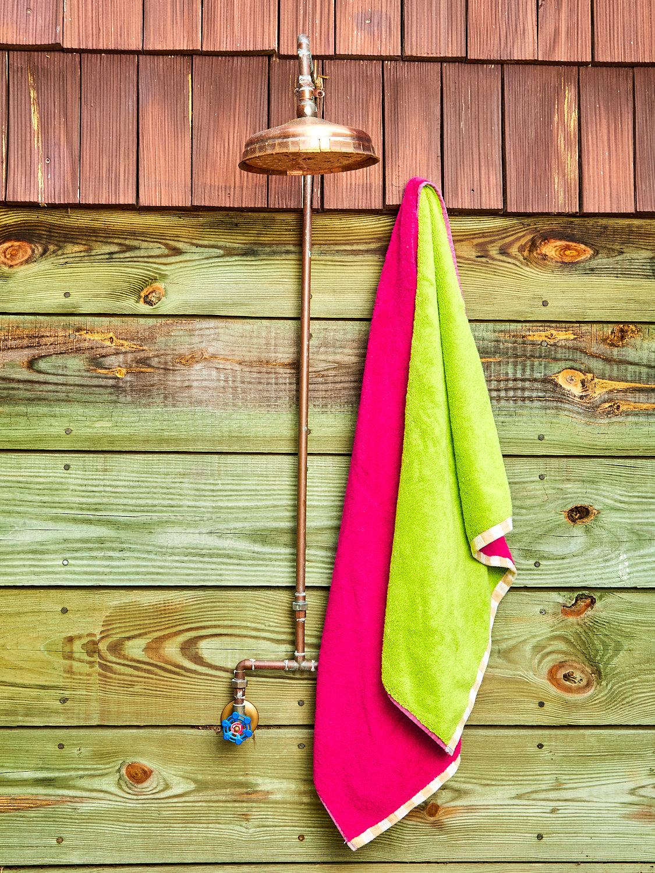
A ruler laid along the outdoor shower would read about 98 centimetres.
The real-world length of the copper pipe at pixel (300, 495) comes to approximately 102 centimetres.
As the crow flies, the outdoor shower at pixel (294, 160) to the copper pipe at pixel (300, 495) is 49 centimetres.
distance from the magenta towel at pixel (350, 644) to the hanging towel at pixel (413, 545) is roughly 18 centimetres
